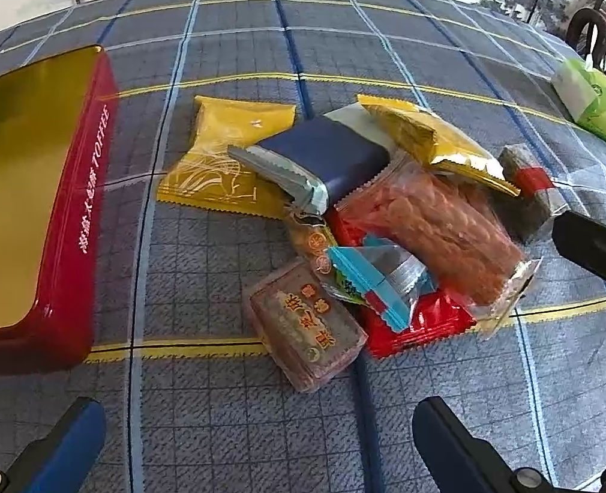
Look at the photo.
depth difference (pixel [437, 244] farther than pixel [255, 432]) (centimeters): 2.7
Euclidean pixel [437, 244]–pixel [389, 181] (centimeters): 4.6
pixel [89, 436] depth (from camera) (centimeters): 7.6
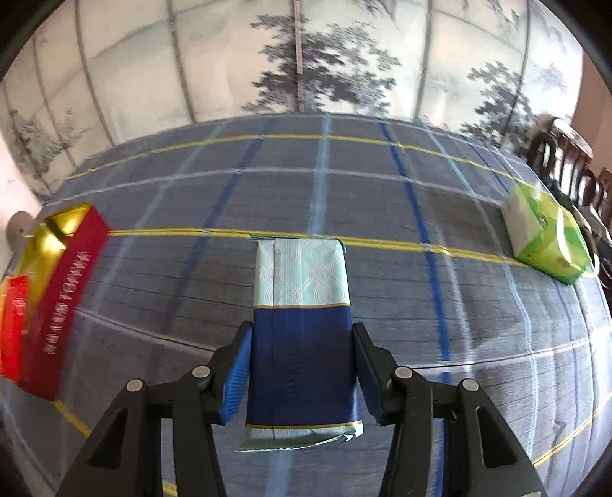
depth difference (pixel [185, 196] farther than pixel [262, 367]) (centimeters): 15.6
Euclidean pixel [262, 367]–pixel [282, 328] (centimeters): 2.1
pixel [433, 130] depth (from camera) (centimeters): 37.7
